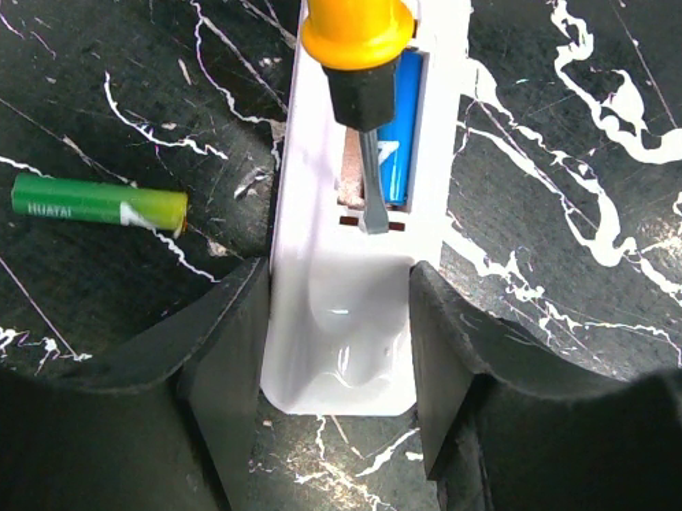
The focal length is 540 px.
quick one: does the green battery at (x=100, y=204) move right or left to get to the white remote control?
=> Right
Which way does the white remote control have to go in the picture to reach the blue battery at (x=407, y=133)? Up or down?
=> Up
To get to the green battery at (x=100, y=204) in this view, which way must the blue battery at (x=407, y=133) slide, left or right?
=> Left
